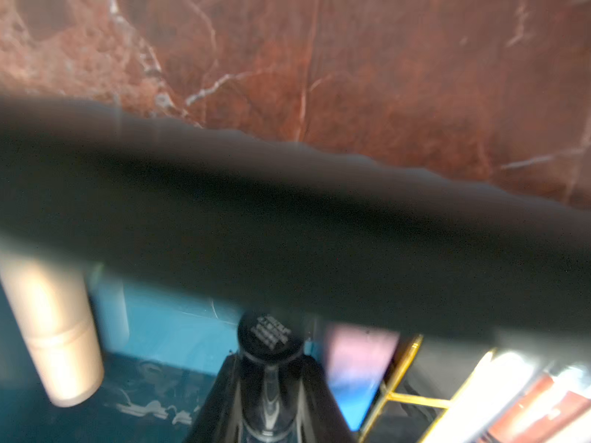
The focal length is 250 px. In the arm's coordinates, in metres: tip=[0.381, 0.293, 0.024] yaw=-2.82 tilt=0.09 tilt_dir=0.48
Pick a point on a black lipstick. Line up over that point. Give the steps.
Black lipstick: at (269, 333)
Spot straight below the gripper: (270, 363)
Error right in the picture ≈ 0.000 m
Error up in the picture ≈ 0.026 m
Picture right, in the arm's axes = (cos(yaw), sin(yaw)) = (cos(-2.82), sin(-2.82)) = (-0.949, -0.316)
Picture up, in the arm's axes = (-sin(yaw), cos(yaw)) = (0.316, -0.949)
Move = error right × picture right + error up × picture up = 0.000 × (-0.949, -0.316) + 0.026 × (0.316, -0.949) = (0.008, -0.025) m
Target = tip + move = (0.381, 0.293) + (0.008, -0.025) = (0.389, 0.268) m
Length of the move = √(0.008² + (-0.025)²) = 0.026 m
Lined up already (within 0.02 m)? 0.026 ≥ 0.02, so no
